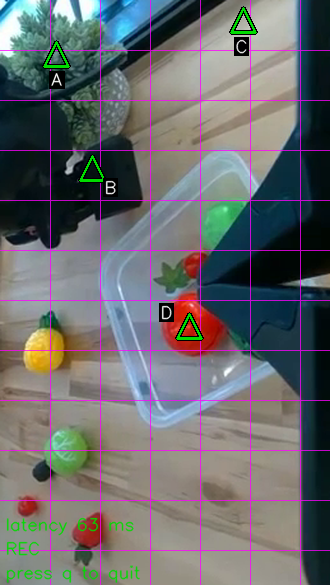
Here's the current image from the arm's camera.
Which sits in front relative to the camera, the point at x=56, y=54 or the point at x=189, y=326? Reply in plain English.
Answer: Between the point at x=56, y=54 and the point at x=189, y=326, the one more in the foreground is the point at x=189, y=326.
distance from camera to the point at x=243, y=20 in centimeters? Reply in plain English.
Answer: The photo places the point at x=243, y=20 at a depth of 42.4cm.
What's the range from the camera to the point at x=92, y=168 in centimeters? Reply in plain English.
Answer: The point at x=92, y=168 appears at a camera distance of 37.2cm.
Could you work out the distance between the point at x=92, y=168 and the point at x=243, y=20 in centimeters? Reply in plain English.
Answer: Taking depth into account, the point at x=92, y=168 and the point at x=243, y=20 are 21.6cm apart.
